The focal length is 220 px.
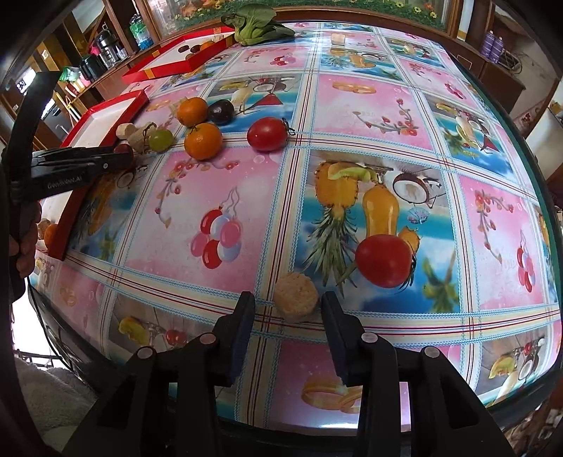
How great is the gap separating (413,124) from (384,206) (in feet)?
0.40

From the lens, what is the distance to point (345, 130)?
177 mm

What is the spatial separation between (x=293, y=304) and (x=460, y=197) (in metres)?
0.17

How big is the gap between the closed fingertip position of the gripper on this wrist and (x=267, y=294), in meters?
0.01

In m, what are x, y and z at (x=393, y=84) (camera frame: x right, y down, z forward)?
(0.142, -0.210, 0.207)

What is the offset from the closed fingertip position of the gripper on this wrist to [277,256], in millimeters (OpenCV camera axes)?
(-8, -27, 11)

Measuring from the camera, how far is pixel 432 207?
5.61 inches

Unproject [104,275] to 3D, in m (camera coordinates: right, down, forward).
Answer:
(-0.172, 0.031, 0.148)

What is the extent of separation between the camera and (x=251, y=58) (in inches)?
10.50

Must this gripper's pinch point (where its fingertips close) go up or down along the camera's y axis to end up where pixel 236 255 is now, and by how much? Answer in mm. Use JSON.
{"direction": "up", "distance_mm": 27}

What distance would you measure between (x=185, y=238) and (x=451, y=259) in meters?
0.20

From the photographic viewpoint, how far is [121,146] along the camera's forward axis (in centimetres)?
17.6

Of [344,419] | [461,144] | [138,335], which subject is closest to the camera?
[344,419]

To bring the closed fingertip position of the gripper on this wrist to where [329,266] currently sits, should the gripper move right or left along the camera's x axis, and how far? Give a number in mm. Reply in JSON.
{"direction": "right", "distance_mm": 25}

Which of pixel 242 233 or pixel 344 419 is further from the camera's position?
pixel 242 233

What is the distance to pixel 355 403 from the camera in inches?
3.83

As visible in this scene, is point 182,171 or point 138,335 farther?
point 182,171

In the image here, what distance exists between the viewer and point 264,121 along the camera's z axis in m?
0.15

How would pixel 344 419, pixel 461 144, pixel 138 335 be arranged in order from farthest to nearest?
1. pixel 461 144
2. pixel 138 335
3. pixel 344 419

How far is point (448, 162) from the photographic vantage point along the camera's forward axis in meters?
0.16

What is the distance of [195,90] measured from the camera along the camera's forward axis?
0.789 ft

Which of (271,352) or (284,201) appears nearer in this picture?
(271,352)

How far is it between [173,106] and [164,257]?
189 millimetres

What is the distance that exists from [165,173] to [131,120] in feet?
0.64

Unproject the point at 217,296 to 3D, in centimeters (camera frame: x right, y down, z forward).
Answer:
(-4.6, 3.5, 13.3)

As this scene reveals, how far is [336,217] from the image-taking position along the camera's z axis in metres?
0.15

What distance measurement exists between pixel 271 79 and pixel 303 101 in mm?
74
